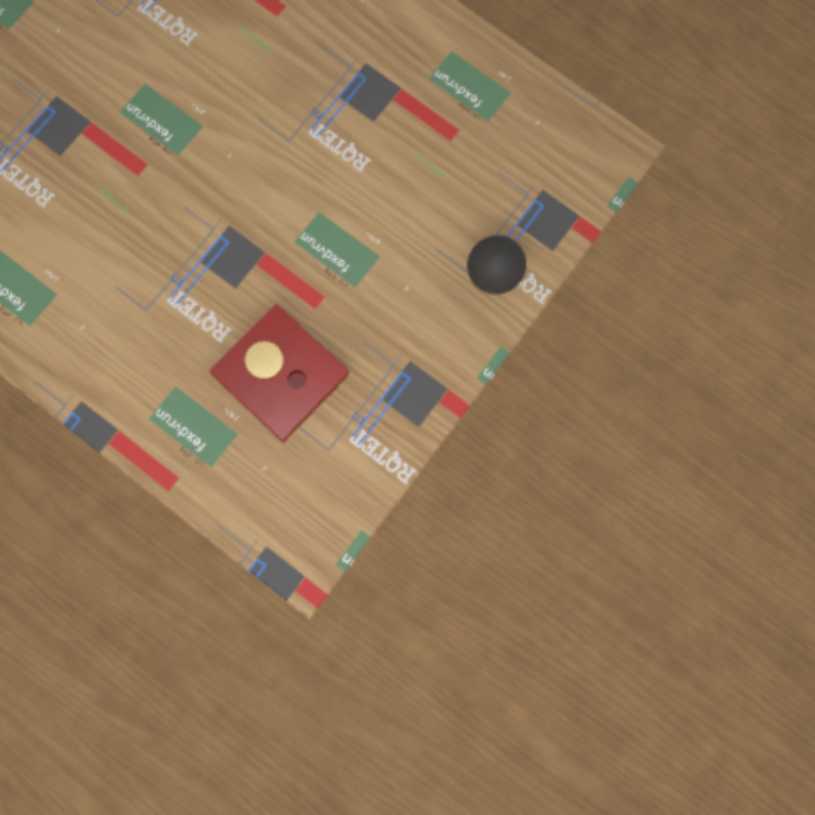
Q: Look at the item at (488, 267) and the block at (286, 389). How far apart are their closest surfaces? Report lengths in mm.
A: roughly 147 mm
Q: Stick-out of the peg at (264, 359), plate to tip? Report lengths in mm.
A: roughly 7 mm
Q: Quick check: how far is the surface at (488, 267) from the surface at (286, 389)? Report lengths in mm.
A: roughly 221 mm
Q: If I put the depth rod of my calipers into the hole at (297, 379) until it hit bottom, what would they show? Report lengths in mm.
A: roughly 14 mm
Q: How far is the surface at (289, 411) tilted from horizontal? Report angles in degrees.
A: roughly 0°
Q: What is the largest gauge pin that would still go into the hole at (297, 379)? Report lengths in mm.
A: roughly 18 mm
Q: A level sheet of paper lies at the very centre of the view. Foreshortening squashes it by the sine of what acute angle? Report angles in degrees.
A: roughly 78°
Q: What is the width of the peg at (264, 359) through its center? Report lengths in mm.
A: roughly 35 mm
